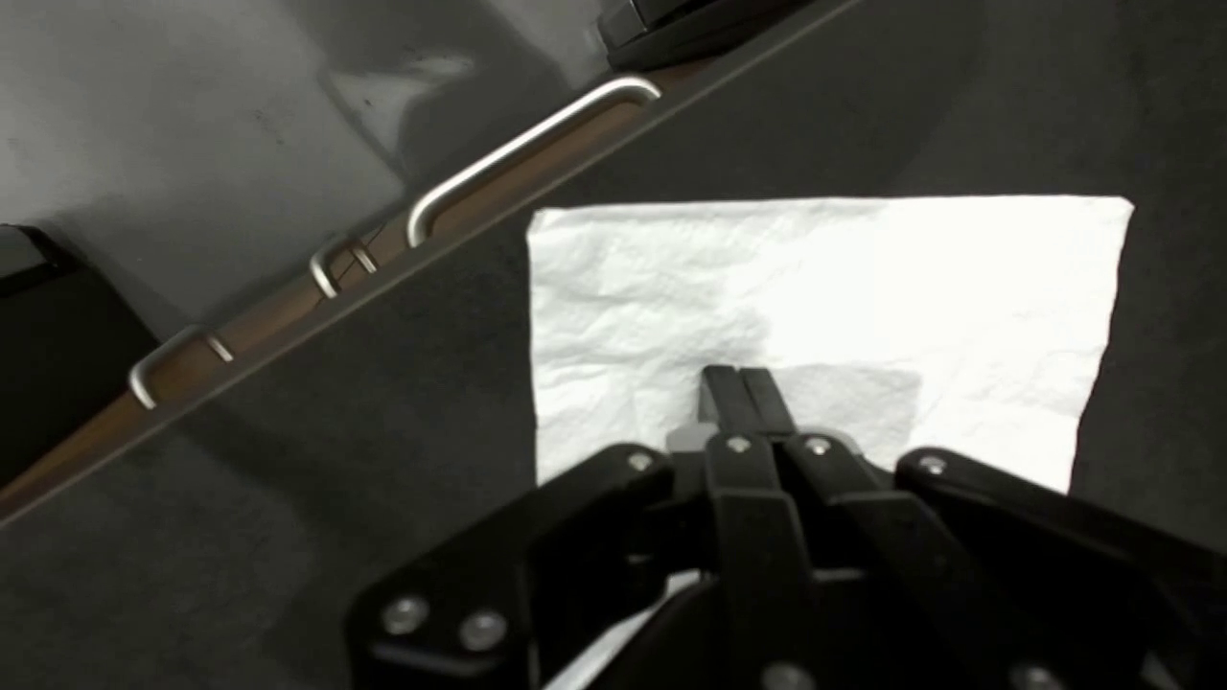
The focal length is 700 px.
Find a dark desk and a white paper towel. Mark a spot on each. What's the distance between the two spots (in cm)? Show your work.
Dark desk: pixel (403, 383), depth: about 15.8 cm
White paper towel: pixel (940, 279), depth: about 17.0 cm
Offset across the image: about 12.9 cm
Depth offset = 17.0 - 15.8 = 1.2 cm
Distance = sqrt(offset across the image^2 + depth offset^2) = sqrt(12.9^2 + 1.2^2) = 13.0 cm
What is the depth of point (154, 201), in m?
0.909
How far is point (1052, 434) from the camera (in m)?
0.189
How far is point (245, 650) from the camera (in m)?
0.171
